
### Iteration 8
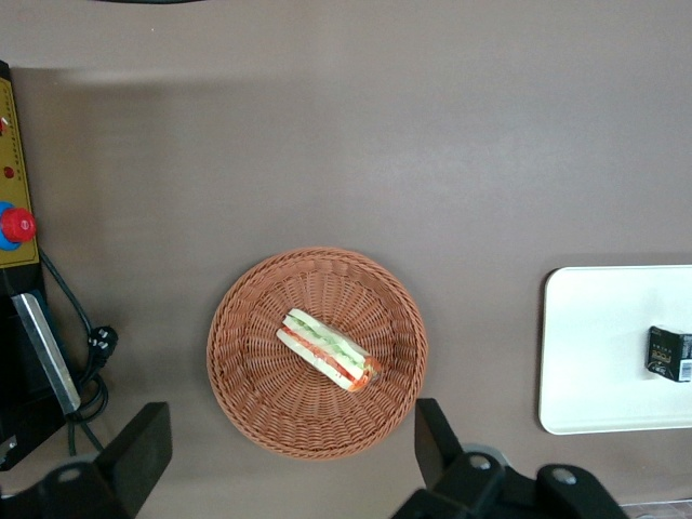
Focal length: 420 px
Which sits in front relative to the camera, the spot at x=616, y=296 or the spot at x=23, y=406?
The spot at x=23, y=406
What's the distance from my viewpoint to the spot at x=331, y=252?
Approximately 54.9cm
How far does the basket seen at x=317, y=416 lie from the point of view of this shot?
Approximately 60.9cm

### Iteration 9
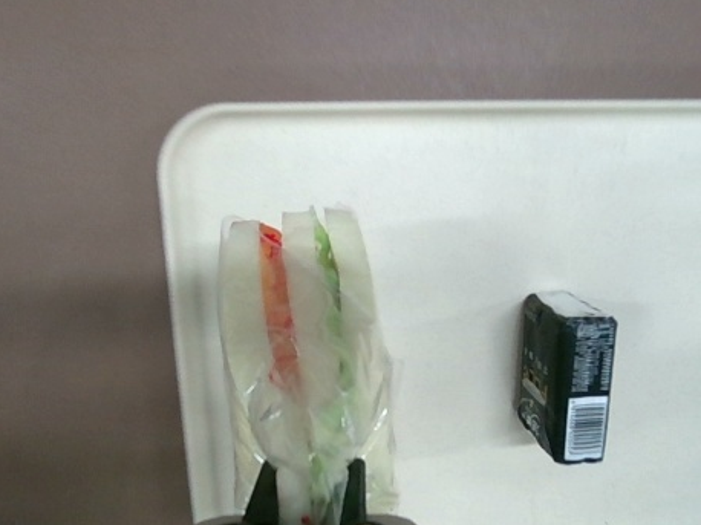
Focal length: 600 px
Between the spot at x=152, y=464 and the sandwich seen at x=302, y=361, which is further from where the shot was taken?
The spot at x=152, y=464
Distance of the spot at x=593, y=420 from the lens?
Approximately 27.3cm
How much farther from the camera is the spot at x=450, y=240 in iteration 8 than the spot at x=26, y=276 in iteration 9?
30.5cm
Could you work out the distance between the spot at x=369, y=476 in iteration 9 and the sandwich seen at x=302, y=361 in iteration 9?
Approximately 3.6cm
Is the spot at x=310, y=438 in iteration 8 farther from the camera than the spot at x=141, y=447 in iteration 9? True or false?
True
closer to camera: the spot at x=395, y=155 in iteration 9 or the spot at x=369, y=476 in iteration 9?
The spot at x=369, y=476 in iteration 9
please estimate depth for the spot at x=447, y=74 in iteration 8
Approximately 58.9cm
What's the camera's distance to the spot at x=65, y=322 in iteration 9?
Approximately 31.5cm
